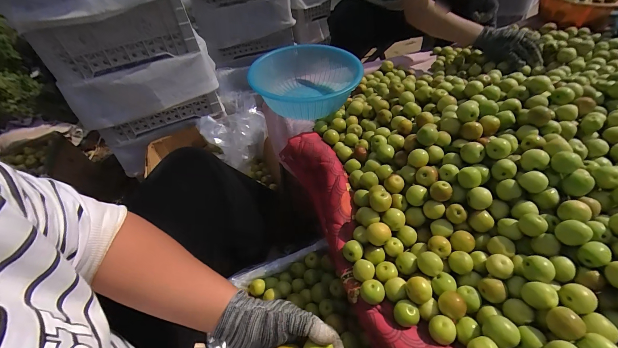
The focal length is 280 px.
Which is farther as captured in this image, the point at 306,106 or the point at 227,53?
the point at 227,53

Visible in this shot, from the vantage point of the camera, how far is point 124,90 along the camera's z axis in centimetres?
97.1

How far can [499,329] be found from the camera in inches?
12.77

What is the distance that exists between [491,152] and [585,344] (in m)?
0.255

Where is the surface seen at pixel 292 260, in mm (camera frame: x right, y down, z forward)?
(-38, 193, 621)

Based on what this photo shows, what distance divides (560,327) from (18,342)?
1.570 ft

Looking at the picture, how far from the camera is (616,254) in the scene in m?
0.339

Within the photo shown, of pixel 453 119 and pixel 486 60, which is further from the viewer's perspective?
pixel 486 60

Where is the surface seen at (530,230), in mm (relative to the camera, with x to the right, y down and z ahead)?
(303, 77, 381)

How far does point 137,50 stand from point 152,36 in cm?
7.0

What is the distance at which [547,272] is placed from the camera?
34.4cm

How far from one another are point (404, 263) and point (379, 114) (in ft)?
1.087

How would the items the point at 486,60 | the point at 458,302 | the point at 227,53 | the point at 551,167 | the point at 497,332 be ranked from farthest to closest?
the point at 227,53
the point at 486,60
the point at 551,167
the point at 458,302
the point at 497,332

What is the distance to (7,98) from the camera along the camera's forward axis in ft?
5.743

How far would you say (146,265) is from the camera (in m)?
0.314

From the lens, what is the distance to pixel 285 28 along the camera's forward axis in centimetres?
135.6

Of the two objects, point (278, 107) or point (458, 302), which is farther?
point (278, 107)

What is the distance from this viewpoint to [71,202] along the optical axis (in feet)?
0.937

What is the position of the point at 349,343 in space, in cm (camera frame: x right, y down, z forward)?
(7.2, 30.1, 49.5)

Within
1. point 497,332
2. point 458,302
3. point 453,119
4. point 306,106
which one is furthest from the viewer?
point 306,106

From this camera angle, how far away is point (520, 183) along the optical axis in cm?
40.6

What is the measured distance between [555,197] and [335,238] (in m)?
0.324

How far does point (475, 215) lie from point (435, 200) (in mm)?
58
